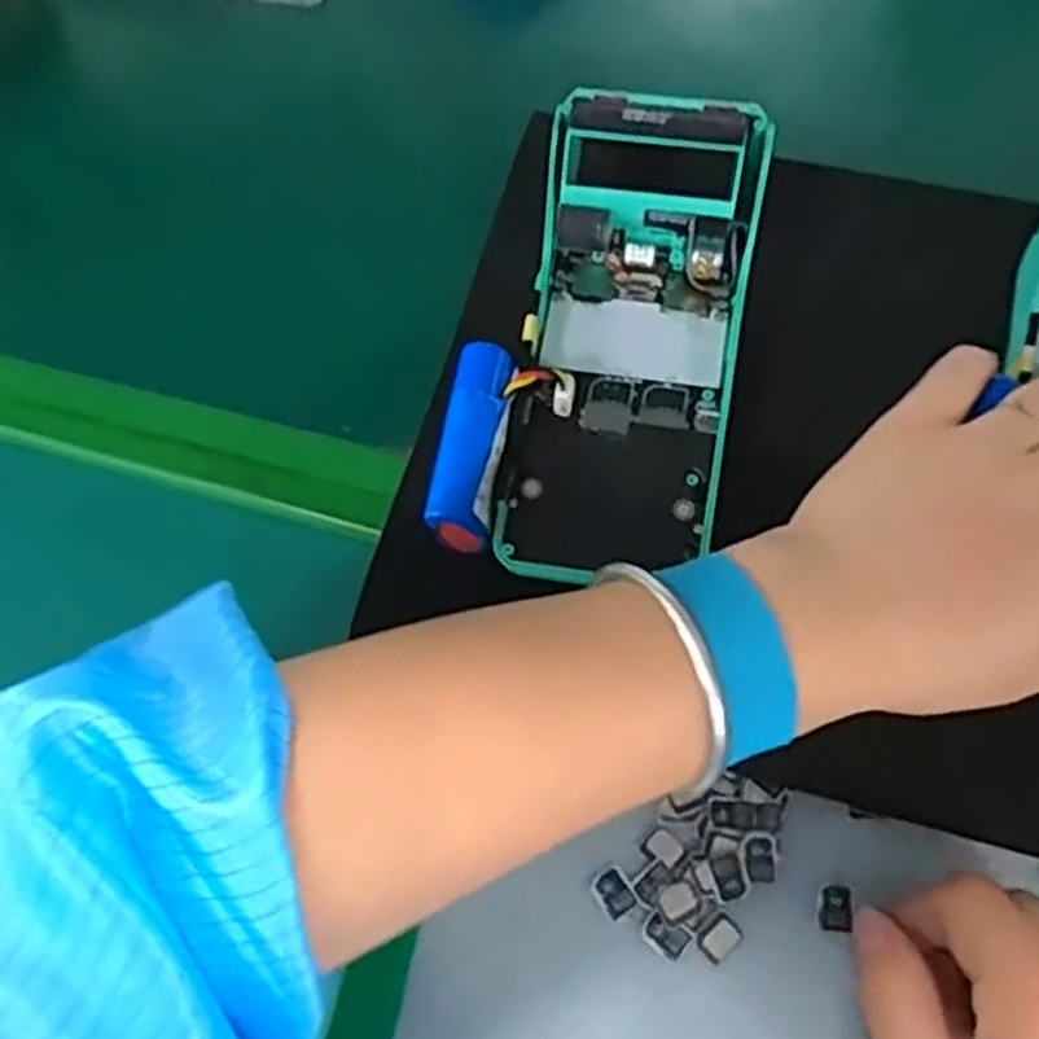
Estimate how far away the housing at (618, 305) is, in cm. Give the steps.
Endpoints: (634, 93), (558, 583)
True span: about 17.0 cm
Apparent span = sqrt((634 - 558)^2 + (583 - 93)^2) = 496 px
Focal length: about 960 px
Depth = focal length * true span / apparent span = 960 * 17.0 / 496 = 32.9 cm
